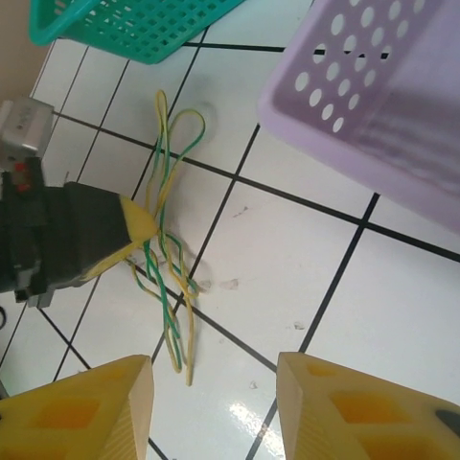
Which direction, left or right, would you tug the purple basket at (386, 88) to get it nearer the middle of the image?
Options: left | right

left

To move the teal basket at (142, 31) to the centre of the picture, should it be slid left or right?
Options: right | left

right

